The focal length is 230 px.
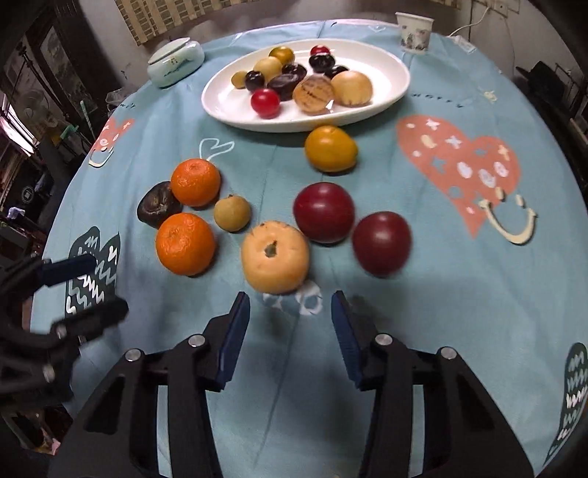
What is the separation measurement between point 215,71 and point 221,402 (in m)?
0.484

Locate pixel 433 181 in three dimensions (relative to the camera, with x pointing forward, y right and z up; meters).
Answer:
(0.157, 0.119, 0.049)

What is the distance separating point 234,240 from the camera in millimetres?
171

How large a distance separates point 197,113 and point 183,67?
217 mm

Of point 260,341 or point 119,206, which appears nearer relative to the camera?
point 260,341

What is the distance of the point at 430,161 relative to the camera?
16.4 centimetres

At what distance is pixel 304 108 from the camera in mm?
194

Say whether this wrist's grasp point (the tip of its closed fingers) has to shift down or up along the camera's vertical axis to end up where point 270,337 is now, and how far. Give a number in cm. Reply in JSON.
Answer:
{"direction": "down", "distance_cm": 2.7}

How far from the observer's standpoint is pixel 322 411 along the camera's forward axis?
0.111 meters

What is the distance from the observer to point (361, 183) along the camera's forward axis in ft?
0.555

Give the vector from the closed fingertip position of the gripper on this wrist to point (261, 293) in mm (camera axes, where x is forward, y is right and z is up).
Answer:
(23, -21, 0)

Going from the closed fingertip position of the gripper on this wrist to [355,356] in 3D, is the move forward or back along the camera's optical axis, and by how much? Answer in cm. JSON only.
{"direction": "back", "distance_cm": 5.9}

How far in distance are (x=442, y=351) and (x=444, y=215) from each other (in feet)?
0.400

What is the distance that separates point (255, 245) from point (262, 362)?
7.7 centimetres

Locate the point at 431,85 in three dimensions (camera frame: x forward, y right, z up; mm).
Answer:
(210, 192, 212)

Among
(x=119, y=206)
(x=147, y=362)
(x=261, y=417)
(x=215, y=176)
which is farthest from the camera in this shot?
(x=119, y=206)

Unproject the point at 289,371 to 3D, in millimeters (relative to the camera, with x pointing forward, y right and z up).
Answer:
(126, -1, -84)

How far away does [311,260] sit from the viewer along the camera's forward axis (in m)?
0.154

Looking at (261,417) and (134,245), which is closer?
(261,417)

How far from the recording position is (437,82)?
8.29 inches

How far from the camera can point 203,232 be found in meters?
0.150

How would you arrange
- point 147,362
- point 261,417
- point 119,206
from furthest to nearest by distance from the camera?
point 119,206 > point 261,417 > point 147,362

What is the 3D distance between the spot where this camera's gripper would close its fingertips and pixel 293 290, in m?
0.020

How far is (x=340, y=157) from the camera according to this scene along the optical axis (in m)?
0.159

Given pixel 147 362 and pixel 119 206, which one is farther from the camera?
pixel 119 206

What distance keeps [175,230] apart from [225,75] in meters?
0.256

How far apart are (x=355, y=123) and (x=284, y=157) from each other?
81 millimetres
